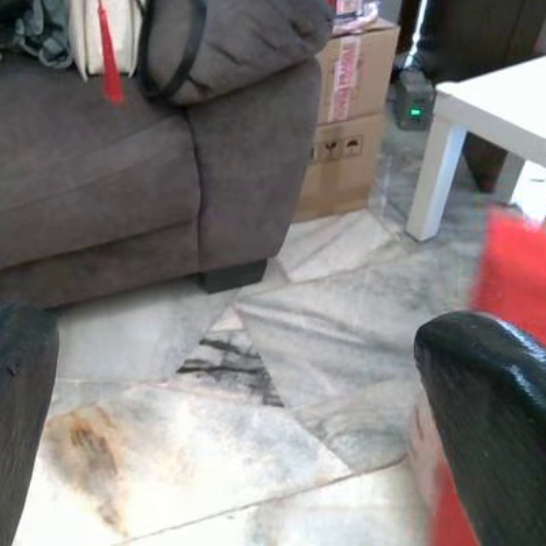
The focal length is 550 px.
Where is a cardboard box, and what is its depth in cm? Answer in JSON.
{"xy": [354, 60], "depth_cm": 107.9}
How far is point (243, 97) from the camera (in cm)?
85.1
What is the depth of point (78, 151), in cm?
82.8
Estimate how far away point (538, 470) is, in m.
0.07
